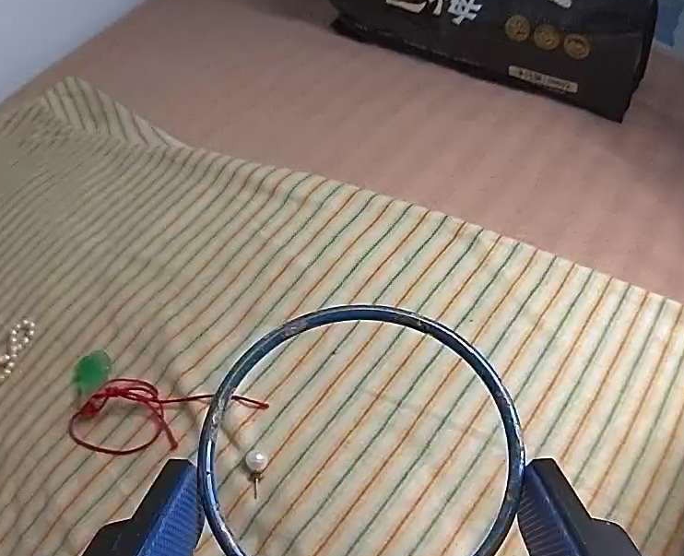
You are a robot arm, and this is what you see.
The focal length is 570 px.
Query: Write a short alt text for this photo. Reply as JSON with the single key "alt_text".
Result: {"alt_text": "A blue ring-shaped gripper above a striped cloth with a few pieces of jewelry on it"}
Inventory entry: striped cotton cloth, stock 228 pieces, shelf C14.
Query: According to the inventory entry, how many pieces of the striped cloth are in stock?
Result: 228 pieces
Query: What depth does the camera see point (427, 392) at, in inches?
Result: It's about 8.7 inches away.
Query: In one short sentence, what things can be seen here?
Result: A striped cloth, a pinkish surface, a black bag or package, a green pendant on a red cord, a pearl-topped pin or earring, a string of white beads and a blue ring on a gripper are in view.
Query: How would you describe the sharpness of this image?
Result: Somewhat soft and grainy
